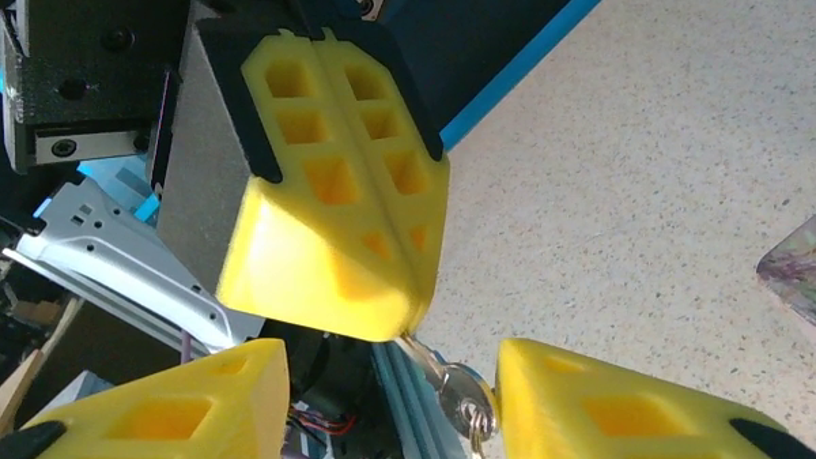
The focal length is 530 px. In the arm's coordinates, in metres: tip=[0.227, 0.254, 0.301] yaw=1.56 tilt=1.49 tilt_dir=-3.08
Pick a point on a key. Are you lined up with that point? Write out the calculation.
Key: pixel (467, 399)
Spot straight below the gripper: (441, 400)
Error right in the picture ≈ 0.006 m
Error up in the picture ≈ -0.002 m
Picture right, in the arm's axes = (cos(yaw), sin(yaw)) = (cos(1.56), sin(1.56)) = (0.011, 1.000)
Picture up, in the arm's axes = (-sin(yaw), cos(yaw)) = (-1.000, 0.011)
Move = error right × picture right + error up × picture up = 0.006 × (0.011, 1.000) + (-0.002) × (-1.000, 0.011) = (0.002, 0.006) m
New position = tip + move = (0.227, 0.254) + (0.002, 0.006) = (0.229, 0.260) m
Length of the move = √(0.002² + 0.006²) = 0.006 m
Lined up (within 0.02 m)? 0.006 < 0.02, so yes
